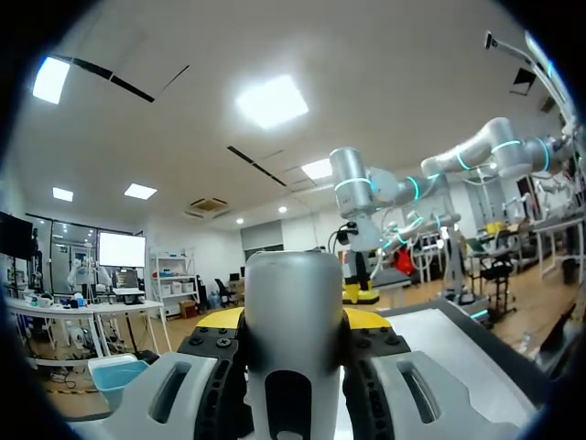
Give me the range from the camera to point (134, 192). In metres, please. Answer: Roughly 2.676 metres.
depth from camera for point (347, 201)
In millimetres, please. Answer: It's about 461 millimetres away.
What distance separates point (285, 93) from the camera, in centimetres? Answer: I'd say 157.9 centimetres.
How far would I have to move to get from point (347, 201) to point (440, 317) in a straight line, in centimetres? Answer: About 48.5 centimetres apart.
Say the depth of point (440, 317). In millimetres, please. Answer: Estimated at 441 millimetres.
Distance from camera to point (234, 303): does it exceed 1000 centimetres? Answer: No.
